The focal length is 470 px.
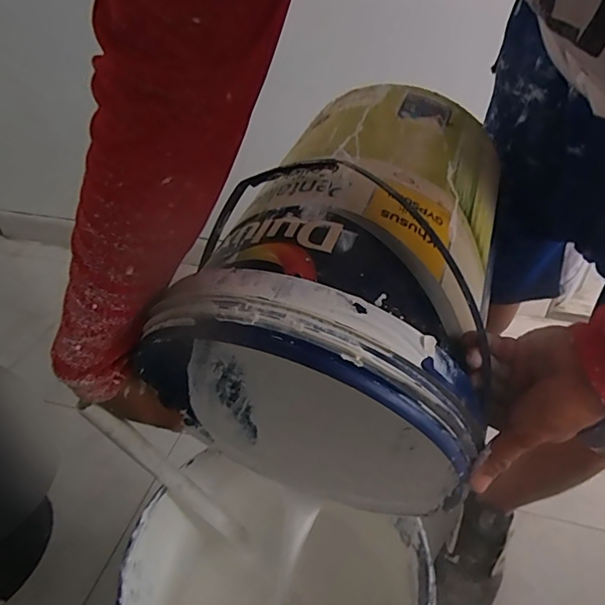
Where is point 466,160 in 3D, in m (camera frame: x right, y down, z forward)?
(0.163, -0.140, 0.462)

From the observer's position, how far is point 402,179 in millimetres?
417

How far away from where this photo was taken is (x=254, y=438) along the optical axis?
1.797ft

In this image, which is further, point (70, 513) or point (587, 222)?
point (70, 513)

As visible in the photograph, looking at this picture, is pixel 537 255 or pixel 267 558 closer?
pixel 267 558

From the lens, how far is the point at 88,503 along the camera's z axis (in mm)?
885

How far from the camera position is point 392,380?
29.9 centimetres

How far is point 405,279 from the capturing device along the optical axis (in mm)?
349

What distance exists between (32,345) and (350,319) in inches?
45.96

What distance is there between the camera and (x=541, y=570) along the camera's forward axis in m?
0.780

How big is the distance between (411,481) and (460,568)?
1.300 ft

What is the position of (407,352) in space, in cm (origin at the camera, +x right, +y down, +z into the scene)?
(6.9, 3.3, 30.5)

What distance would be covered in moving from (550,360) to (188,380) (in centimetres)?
35.2

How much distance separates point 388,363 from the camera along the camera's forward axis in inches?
11.79

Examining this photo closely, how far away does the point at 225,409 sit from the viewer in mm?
545

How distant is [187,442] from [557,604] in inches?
26.68

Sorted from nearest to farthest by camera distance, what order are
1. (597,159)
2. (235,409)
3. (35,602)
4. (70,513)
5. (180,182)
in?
(180,182) < (597,159) < (235,409) < (35,602) < (70,513)

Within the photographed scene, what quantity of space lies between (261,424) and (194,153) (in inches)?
14.22

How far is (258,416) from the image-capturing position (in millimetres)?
559

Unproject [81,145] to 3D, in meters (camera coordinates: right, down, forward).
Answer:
(-1.062, -0.753, 2.294)

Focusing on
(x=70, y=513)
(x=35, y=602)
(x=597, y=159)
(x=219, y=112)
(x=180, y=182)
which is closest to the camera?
(x=219, y=112)

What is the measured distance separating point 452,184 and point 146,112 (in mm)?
290

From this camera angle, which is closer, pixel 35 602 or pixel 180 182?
pixel 180 182
